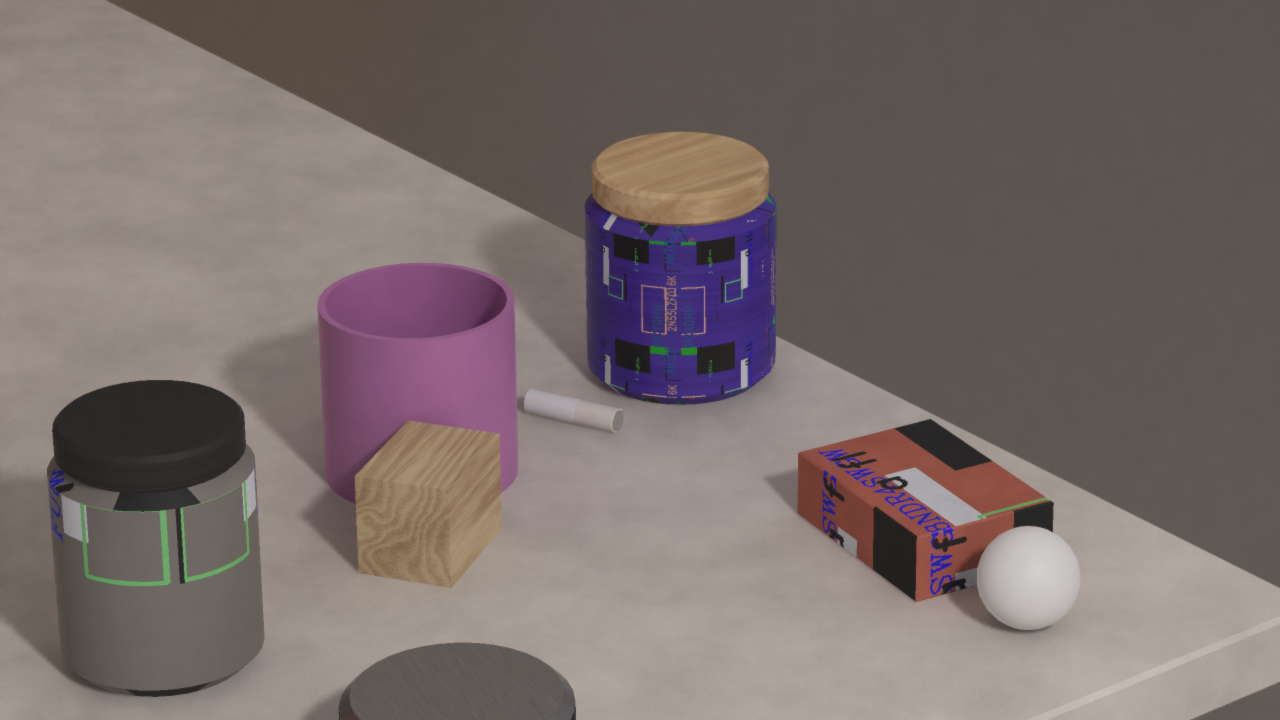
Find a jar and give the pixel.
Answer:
[680, 268]

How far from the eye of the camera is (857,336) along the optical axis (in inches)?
141.64

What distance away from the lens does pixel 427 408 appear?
1.70 meters

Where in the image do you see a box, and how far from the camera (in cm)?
(915,504), 165.9 cm

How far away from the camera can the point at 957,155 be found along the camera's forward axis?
3979 millimetres

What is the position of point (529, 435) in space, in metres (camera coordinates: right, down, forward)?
(-0.047, 0.032, 1.788)

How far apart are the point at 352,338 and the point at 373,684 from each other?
221mm

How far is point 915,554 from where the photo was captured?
163.6 cm

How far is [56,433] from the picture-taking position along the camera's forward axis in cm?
156.0

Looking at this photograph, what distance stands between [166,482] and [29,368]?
12.98 inches

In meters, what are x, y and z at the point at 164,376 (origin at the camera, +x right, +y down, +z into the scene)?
(-0.209, 0.007, 1.847)

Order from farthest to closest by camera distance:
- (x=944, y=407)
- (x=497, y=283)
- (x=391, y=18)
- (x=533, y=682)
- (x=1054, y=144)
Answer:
(x=391, y=18) > (x=1054, y=144) > (x=944, y=407) > (x=497, y=283) > (x=533, y=682)

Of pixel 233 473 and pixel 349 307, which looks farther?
pixel 349 307

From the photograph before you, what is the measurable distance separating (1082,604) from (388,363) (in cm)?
29.4

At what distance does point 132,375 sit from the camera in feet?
6.06

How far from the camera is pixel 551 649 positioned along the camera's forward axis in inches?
63.49

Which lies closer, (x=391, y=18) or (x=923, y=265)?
(x=923, y=265)

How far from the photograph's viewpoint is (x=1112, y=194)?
3.88 m

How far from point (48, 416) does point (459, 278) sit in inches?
7.70
